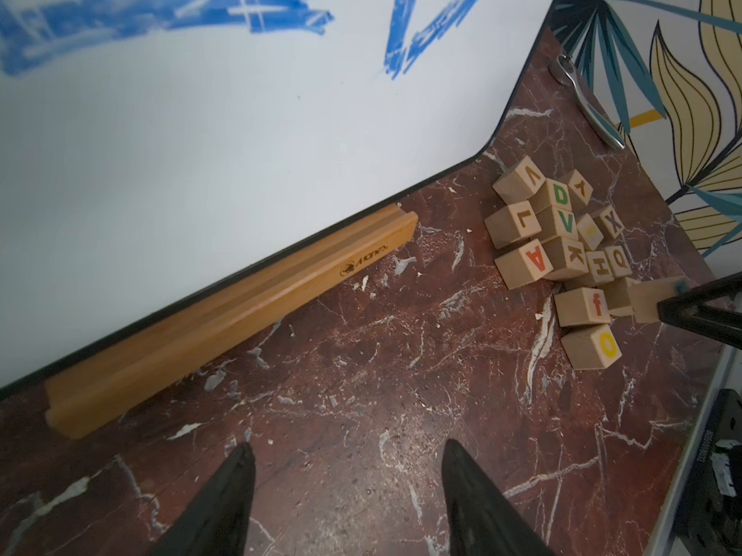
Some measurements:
### To grasp the wooden stand at [105, 385], what opening width is needed (cm)? Tell me briefly.
Looks like 2.5 centimetres.

### What's the distance from my viewpoint to the wooden stand at [105, 385] (cm)? Tell me briefly.
11.8 centimetres from the camera.

